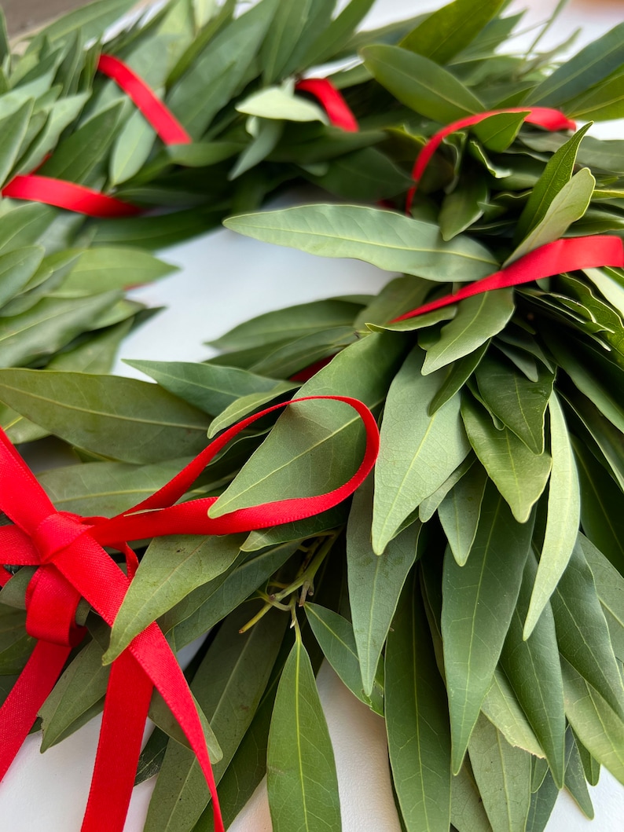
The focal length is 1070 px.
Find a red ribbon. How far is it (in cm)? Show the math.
Location: (435, 140)
Edge pixels: (413, 165), (558, 110)
Span in the image = √((558 - 413)² + (165 - 110)²) = 155 px
Real span ≈ 5.7 cm
Distance from the camera = focal length × real span / span in the image = 1070 × 5.7 / 155 = 39.3 cm
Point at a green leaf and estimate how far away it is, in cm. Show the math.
Location: (479, 612)
Edge pixels: (454, 770), (501, 497)
Span in the image = √((501 - 454)² + (770 - 497)²) = 277 px
Real span ≈ 7.9 cm
Distance from the camera = focal length × real span / span in the image = 1070 × 7.9 / 277 = 30.5 cm
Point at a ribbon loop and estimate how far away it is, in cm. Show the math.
Location: (53, 608)
Edge pixels: (41, 566), (63, 646)
Span in the image = √((63 - 41)² + (646 - 566)²) = 83 px
Real span ≈ 2.5 cm
Distance from the camera = focal length × real span / span in the image = 1070 × 2.5 / 83 = 32.2 cm
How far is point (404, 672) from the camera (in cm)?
31.8
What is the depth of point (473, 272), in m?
0.36
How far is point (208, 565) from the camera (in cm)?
30.5
